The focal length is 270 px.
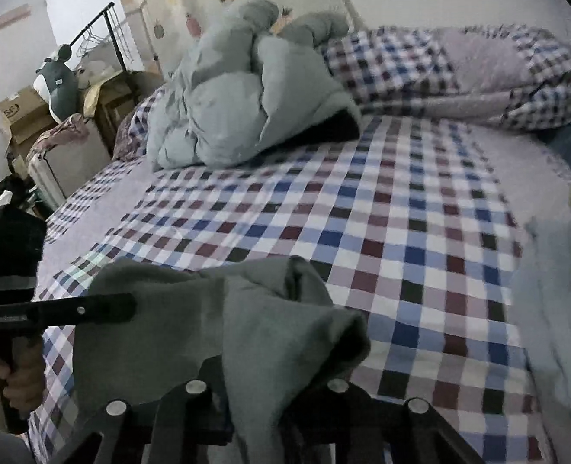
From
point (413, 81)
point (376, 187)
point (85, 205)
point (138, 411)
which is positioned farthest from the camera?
point (85, 205)

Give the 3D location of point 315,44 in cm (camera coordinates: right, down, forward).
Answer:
(9.4, -53.0, 60.7)

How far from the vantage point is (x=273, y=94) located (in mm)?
407

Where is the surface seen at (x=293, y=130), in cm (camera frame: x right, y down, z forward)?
(1.6, -18.4, 46.1)

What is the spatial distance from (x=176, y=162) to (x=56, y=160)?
3.163ft

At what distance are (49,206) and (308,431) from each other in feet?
5.907

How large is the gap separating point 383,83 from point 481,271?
0.513m

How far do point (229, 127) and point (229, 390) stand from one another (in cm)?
43.1

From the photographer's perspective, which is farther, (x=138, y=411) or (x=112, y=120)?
(x=112, y=120)

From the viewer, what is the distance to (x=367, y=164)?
16.20 inches

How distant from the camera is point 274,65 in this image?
16.39 inches

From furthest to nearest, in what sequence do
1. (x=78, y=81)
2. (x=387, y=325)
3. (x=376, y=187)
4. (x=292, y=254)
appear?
(x=78, y=81), (x=376, y=187), (x=292, y=254), (x=387, y=325)

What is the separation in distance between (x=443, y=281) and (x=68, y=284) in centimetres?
51.7

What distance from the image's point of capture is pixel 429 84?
0.492 m

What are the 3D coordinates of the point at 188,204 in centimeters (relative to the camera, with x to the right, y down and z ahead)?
(-17.0, -5.2, 44.7)

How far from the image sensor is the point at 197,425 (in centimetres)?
5.4

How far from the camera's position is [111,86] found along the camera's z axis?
1.108 metres

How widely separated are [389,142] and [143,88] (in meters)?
1.526

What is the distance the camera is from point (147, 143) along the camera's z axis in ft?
2.113

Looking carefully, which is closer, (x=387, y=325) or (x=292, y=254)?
(x=387, y=325)

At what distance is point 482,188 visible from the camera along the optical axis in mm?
321

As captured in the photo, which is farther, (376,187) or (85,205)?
(85,205)

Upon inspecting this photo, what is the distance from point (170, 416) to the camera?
5.2cm
